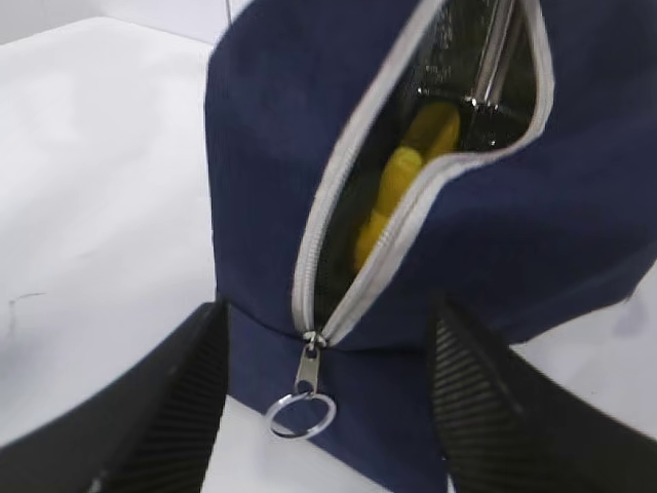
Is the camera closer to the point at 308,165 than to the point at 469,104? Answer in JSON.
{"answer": true}

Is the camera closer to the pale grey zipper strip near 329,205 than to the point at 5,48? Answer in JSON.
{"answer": true}

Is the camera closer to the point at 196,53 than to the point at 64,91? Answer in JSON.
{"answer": false}

